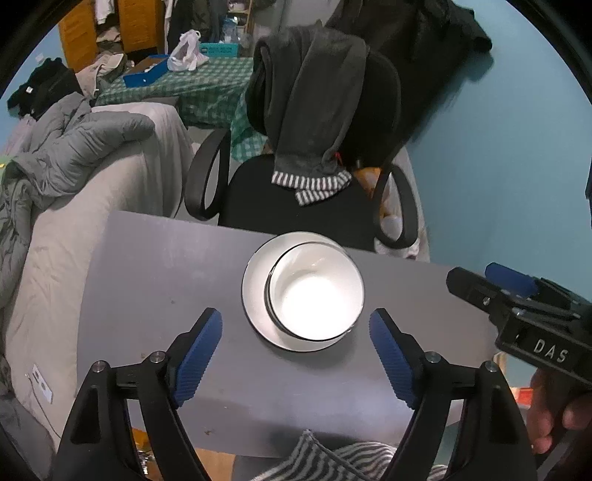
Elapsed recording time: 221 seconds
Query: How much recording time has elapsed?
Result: The elapsed recording time is 221 seconds.
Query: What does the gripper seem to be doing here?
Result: It seems to be handling the dishes on the table, perhaps picking up or placing the bowl.
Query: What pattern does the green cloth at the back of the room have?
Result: The green cloth has a checked pattern.
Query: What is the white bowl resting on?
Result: The white bowl is resting on a white plate on the grey table.
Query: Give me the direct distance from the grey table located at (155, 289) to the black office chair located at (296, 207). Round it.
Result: 43 centimeters
